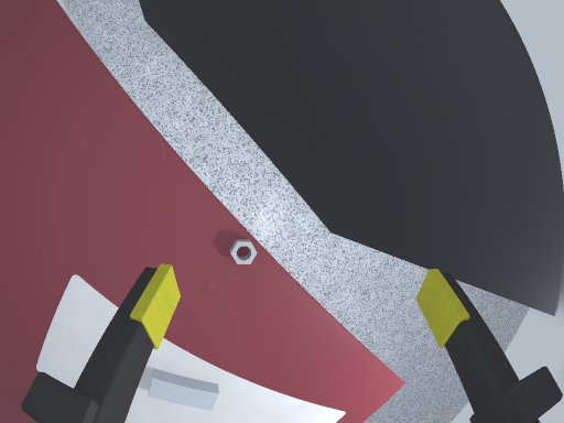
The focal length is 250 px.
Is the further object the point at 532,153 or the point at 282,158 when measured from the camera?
the point at 282,158

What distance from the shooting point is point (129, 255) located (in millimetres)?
247

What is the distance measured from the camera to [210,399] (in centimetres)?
26.6

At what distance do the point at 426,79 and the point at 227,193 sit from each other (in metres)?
0.936

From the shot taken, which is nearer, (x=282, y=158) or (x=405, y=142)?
(x=405, y=142)

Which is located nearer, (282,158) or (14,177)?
(14,177)

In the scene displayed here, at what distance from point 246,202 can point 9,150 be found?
0.952 meters

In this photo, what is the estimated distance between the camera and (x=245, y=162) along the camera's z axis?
1.092 m

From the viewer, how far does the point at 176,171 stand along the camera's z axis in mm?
255

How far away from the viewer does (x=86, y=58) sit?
0.202 m

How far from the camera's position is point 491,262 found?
370 millimetres

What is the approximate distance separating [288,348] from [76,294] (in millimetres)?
291

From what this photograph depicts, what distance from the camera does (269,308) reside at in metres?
0.301

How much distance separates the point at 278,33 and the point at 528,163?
0.460 meters

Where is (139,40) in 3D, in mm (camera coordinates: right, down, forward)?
(-685, -822, 873)

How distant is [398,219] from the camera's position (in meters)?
0.592

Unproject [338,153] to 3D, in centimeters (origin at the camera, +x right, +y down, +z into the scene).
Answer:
(13.9, -14.2, 59.6)
